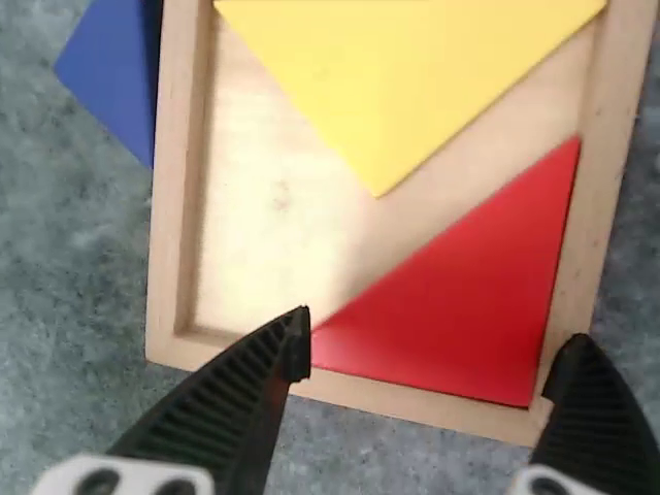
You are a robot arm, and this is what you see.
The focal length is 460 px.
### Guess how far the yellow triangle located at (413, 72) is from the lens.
The yellow triangle located at (413, 72) sits about 115 millimeters away.

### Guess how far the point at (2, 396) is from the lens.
The point at (2, 396) sits about 172 millimeters away.

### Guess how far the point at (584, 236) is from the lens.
The point at (584, 236) sits about 112 millimeters away.

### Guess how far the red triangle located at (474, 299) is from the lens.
The red triangle located at (474, 299) sits about 120 millimeters away.

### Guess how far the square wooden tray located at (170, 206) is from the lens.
The square wooden tray located at (170, 206) sits about 135 millimeters away.

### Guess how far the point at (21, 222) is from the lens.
The point at (21, 222) sits about 161 millimeters away.

